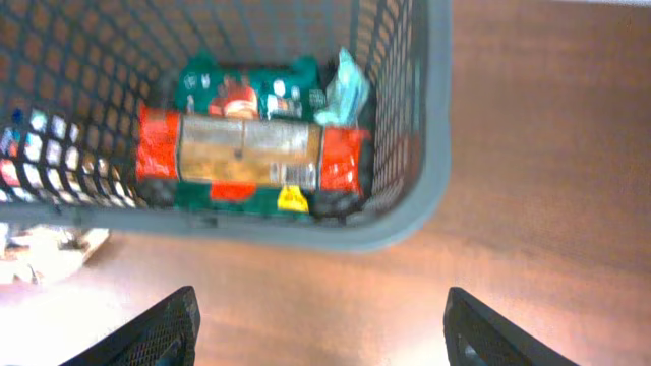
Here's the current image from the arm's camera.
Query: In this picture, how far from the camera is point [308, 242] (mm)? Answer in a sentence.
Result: Looking through the camera, point [308, 242] is about 219 mm away.
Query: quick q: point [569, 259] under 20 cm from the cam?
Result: no
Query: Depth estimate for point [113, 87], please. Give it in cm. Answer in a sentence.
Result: Point [113, 87] sits 44.9 cm from the camera.
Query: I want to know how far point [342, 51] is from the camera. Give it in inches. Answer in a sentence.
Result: The distance from the camera to point [342, 51] is 18.2 in.
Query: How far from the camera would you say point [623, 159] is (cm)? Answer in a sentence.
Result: Point [623, 159] is at a depth of 47.8 cm.
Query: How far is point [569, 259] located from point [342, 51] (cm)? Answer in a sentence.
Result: Point [569, 259] and point [342, 51] sit about 43.1 cm from each other.
